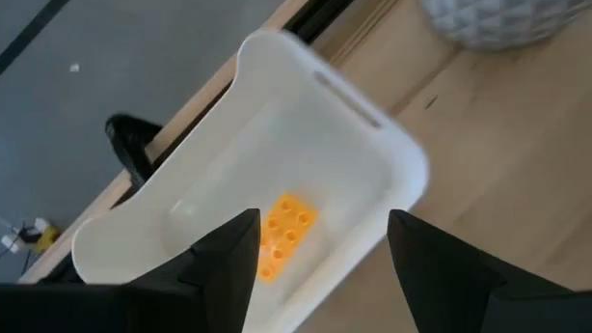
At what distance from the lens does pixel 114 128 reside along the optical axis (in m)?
0.26

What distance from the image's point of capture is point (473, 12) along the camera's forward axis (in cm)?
20.6

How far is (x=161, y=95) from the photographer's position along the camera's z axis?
1.16 metres

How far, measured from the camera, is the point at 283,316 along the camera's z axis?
23.3 centimetres

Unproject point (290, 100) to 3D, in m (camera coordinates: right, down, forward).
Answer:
(-0.004, -0.055, 0.262)

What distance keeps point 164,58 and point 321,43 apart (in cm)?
109.0

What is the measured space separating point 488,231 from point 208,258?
9.08 inches

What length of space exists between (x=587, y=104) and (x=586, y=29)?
59 mm

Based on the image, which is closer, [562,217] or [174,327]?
[174,327]

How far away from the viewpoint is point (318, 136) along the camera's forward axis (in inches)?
10.11

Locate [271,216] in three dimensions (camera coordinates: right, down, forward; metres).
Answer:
(-0.018, 0.037, 0.234)

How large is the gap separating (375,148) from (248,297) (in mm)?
183

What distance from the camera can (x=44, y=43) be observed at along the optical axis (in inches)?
50.47

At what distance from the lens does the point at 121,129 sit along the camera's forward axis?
25.8 centimetres

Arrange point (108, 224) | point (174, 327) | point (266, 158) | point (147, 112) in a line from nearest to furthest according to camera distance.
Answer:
point (174, 327) < point (108, 224) < point (266, 158) < point (147, 112)

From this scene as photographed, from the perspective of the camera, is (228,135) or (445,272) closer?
(445,272)

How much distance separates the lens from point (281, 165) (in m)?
0.26

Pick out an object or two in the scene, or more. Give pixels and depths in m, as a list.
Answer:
- white tray [309, 72]: 0.208 m
- yellow-orange block [283, 231]: 0.232 m
